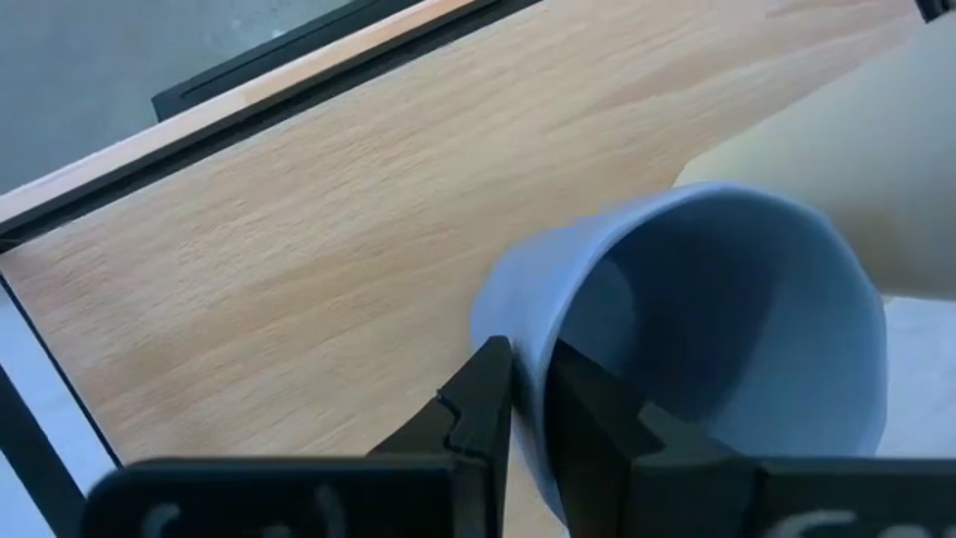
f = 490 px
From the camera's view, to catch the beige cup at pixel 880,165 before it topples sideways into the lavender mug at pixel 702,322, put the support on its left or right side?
left
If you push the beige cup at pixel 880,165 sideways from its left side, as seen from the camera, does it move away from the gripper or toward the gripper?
away from the gripper
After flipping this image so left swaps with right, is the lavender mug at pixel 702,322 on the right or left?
left
